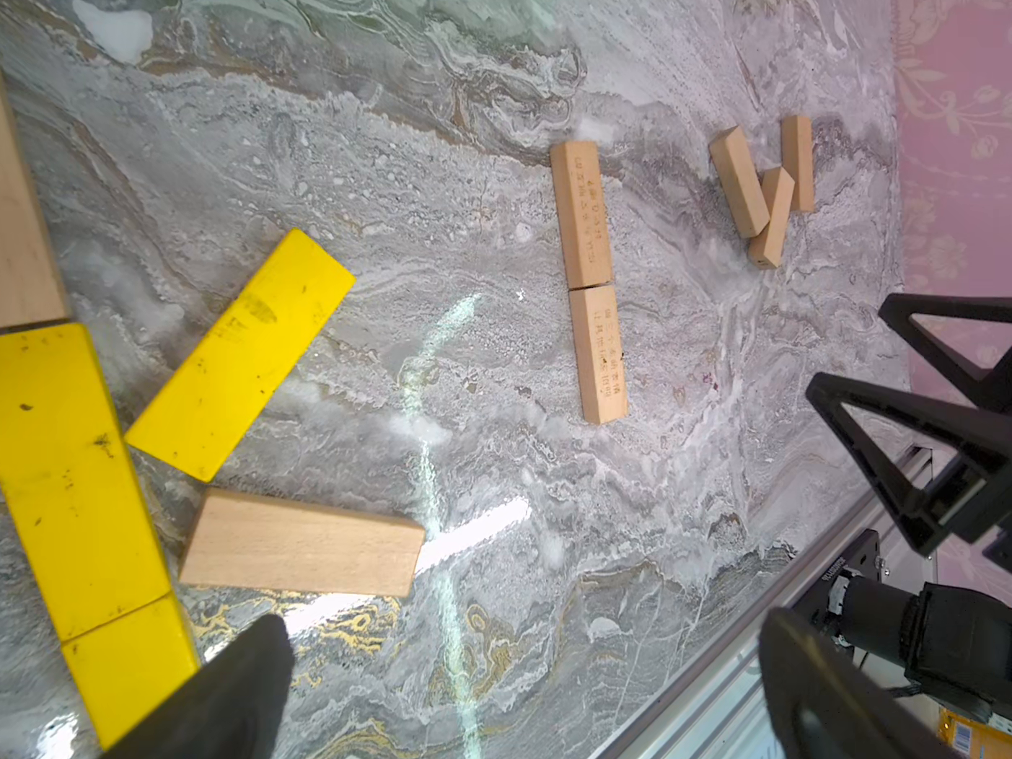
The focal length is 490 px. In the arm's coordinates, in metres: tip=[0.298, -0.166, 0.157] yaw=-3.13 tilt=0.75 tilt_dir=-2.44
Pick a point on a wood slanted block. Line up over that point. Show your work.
Wood slanted block: pixel (305, 545)
Spot straight below the gripper: (333, 477)
Error right in the picture ≈ -0.014 m
Error up in the picture ≈ -0.020 m
Picture right, in the arm's axes = (cos(yaw), sin(yaw)) = (cos(-3.13), sin(-3.13)) = (-1.000, -0.012)
Picture up, in the arm's axes = (-sin(yaw), cos(yaw)) = (0.012, -1.000)
Move = error right × picture right + error up × picture up = -0.014 × (-1.000, -0.012) + (-0.020) × (0.012, -1.000) = (0.014, 0.020) m
New position = tip + move = (0.298, -0.166) + (0.014, 0.020) = (0.312, -0.146) m
Distance to move = √(0.014² + 0.020²) = 0.024 m
Lined up before the move (within 0.02 m)? 0.024 ≥ 0.02, so no
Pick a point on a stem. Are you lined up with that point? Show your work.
Stem: pixel (58, 473)
Spot straight below the gripper: (333, 477)
Error right in the picture ≈ -0.085 m
Error up in the picture ≈ 0.017 m
Picture right, in the arm's axes = (cos(yaw), sin(yaw)) = (cos(-3.13), sin(-3.13)) = (-1.000, -0.012)
Picture up, in the arm's axes = (-sin(yaw), cos(yaw)) = (0.012, -1.000)
Move = error right × picture right + error up × picture up = -0.085 × (-1.000, -0.012) + 0.017 × (0.012, -1.000) = (0.085, -0.016) m
New position = tip + move = (0.298, -0.166) + (0.085, -0.016) = (0.383, -0.182) m
Distance to move = √(0.085² + (-0.016)²) = 0.086 m
Lined up (within 0.02 m)? 0.086 ≥ 0.02, so no
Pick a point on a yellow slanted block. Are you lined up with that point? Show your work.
Yellow slanted block: pixel (241, 357)
Spot straight below the gripper: (333, 477)
Error right in the picture ≈ -0.035 m
Error up in the picture ≈ 0.049 m
Picture right, in the arm's axes = (cos(yaw), sin(yaw)) = (cos(-3.13), sin(-3.13)) = (-1.000, -0.012)
Picture up, in the arm's axes = (-sin(yaw), cos(yaw)) = (0.012, -1.000)
Move = error right × picture right + error up × picture up = -0.035 × (-1.000, -0.012) + 0.049 × (0.012, -1.000) = (0.036, -0.049) m
New position = tip + move = (0.298, -0.166) + (0.036, -0.049) = (0.334, -0.215) m
Distance to move = √(0.036² + (-0.049)²) = 0.061 m
Lined up (within 0.02 m)? 0.061 ≥ 0.02, so no
